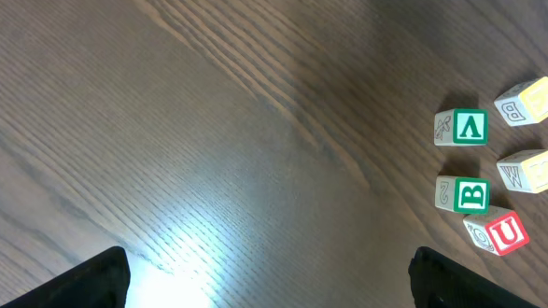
**Question:** To line the hand up with the wooden block at (530, 101), how far left or right, and how far up or down?
**Answer:** Right by 9.0 in, up by 0.1 in

**Question:** 20 in forward along the gripper axis — would that still leave it short of the wooden block at (530, 101)? Return a boolean.
**Answer:** False

